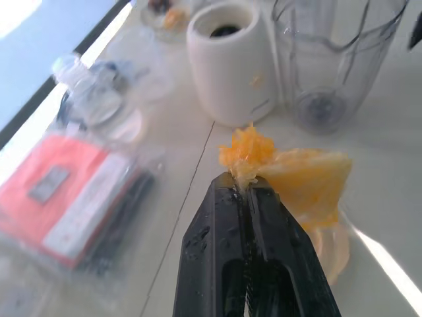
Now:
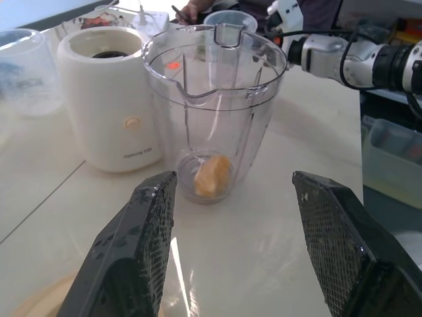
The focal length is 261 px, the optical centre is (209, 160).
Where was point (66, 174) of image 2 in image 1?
[205, 137]
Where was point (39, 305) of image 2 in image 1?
hidden
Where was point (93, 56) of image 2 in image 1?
[211, 35]
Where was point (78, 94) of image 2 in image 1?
[213, 70]
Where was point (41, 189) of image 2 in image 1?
[193, 152]
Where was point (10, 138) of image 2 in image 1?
[148, 121]
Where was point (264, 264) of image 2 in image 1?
[395, 168]
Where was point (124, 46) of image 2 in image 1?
[229, 16]
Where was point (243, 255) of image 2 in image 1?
[375, 165]
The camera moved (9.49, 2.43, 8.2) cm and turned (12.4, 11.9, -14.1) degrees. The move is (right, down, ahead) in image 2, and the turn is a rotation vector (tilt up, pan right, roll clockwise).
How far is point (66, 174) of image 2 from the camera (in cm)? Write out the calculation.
In image 1: (205, 137)
Lens distortion: small
Corrected for the turn = (205, 137) rotated by (-12.4, -11.9, 14.1) degrees = (149, 186)
Disparity in x = 149 - 66 = 83 px
Pixels from centre = 149 - 209 = -60 px
Depth = (focal length * move right - pixels from centre * move ahead) / disparity = (261 * 9.49 - (-60) * 8.2) / 83 = (2476.89 - (-492)) / 83 = 2968.89 / 83 = 35.8 cm
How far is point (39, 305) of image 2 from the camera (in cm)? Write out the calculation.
In image 1: hidden, so can't triangulate
Depth by eye ~ 21.5 cm
